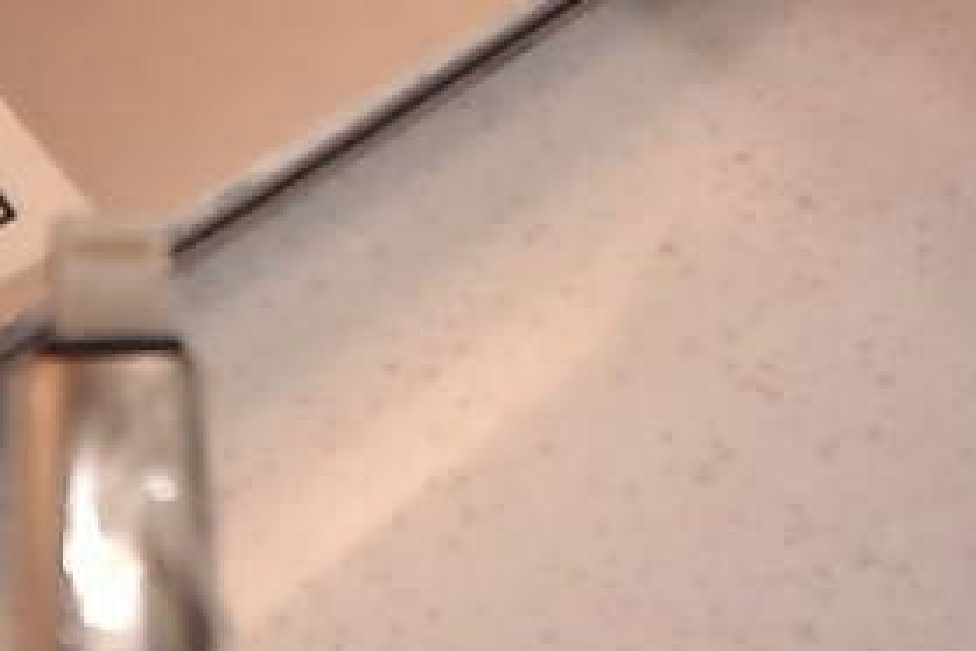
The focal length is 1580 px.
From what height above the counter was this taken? 17.1 cm
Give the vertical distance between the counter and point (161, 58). 2.2 cm
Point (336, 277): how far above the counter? 0.0 cm
